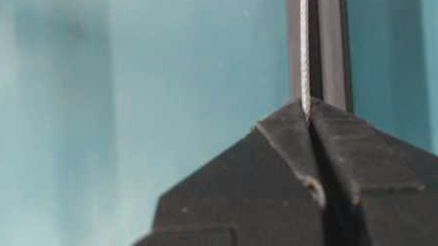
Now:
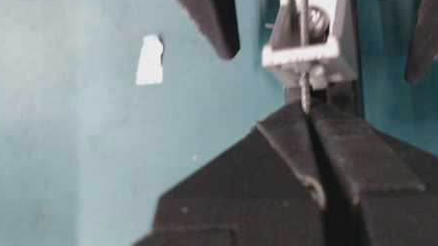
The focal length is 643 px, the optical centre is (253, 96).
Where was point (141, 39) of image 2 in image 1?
out of view
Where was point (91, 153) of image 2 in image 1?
out of view
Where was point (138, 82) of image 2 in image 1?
out of view
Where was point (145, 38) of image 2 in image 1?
out of view
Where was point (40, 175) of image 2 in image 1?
out of view
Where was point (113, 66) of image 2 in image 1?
out of view
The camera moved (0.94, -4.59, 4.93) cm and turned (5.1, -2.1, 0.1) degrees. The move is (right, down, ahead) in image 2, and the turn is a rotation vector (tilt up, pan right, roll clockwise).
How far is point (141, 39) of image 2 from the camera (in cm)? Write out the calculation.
Same point in image 1: out of view, so can't triangulate
Depth by eye: about 23.3 cm
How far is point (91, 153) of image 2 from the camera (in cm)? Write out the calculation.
Same point in image 1: out of view, so can't triangulate
Depth by eye: about 22.9 cm
